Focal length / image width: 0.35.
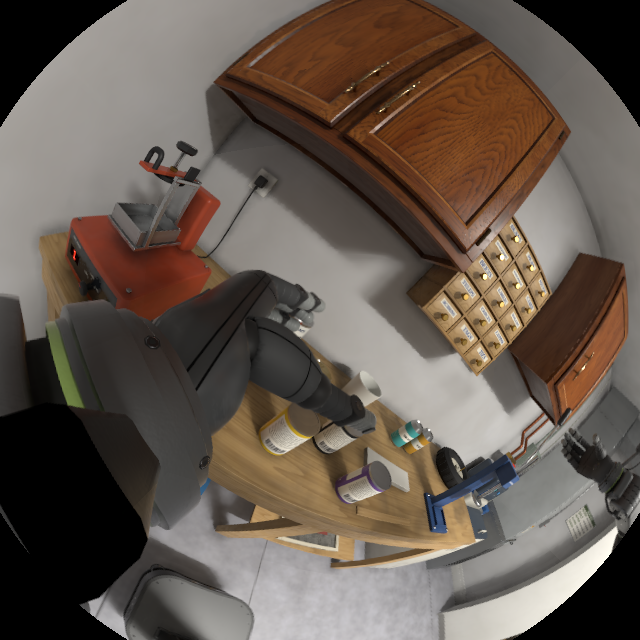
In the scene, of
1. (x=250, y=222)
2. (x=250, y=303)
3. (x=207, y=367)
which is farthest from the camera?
(x=250, y=222)

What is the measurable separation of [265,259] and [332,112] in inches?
21.53

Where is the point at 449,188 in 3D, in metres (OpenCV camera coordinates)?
(0.270, -0.274, 0.359)

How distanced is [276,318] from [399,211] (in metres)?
0.510

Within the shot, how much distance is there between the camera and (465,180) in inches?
13.58

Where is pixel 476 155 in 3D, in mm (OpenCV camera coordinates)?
(346, -364, 316)

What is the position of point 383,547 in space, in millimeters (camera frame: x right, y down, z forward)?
(446, 1598, 953)

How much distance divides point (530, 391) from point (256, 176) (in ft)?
5.476

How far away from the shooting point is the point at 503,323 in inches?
22.24

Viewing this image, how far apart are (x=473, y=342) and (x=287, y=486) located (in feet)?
2.157

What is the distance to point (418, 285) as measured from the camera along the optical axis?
71.1 cm

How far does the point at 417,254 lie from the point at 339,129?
0.489 metres

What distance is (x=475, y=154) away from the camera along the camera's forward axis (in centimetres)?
31.6

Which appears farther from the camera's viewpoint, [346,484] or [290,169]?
[290,169]

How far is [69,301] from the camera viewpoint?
0.792 feet

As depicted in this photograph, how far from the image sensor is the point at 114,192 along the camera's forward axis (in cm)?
38.4

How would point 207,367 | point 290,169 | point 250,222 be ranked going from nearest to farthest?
point 207,367, point 290,169, point 250,222

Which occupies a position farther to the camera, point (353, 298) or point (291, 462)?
point (353, 298)

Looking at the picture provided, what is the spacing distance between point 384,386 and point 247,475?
2.328 feet

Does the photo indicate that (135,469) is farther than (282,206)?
No

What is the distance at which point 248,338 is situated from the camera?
0.074 metres

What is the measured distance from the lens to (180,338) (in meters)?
0.053

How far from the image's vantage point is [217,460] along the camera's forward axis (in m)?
0.306
